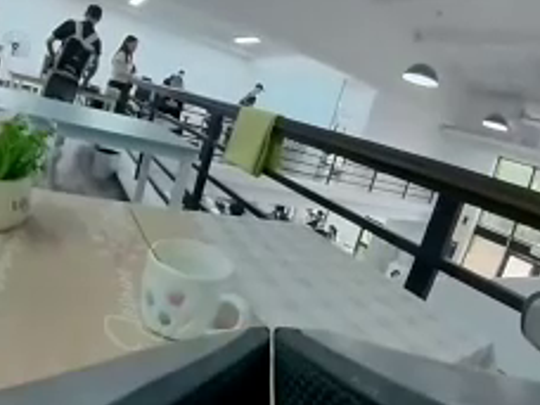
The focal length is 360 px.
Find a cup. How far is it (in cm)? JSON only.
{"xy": [185, 283], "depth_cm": 25.7}
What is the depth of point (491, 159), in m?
3.861
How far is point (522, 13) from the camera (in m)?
2.683
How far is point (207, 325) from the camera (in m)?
0.268
